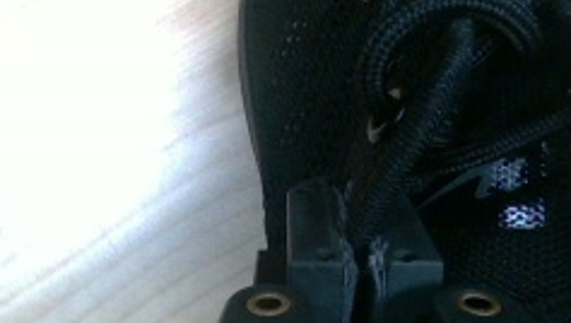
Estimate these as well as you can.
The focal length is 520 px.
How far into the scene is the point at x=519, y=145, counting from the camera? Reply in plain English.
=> The point at x=519, y=145 sits 9.4 cm from the camera.
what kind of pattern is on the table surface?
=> It has a pale wood grain with soft streaks running across it.
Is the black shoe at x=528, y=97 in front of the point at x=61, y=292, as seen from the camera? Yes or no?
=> Yes
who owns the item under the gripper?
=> Can't tell from the photo.
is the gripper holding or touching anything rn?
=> Yes, a black braided cord sits between its jaws.
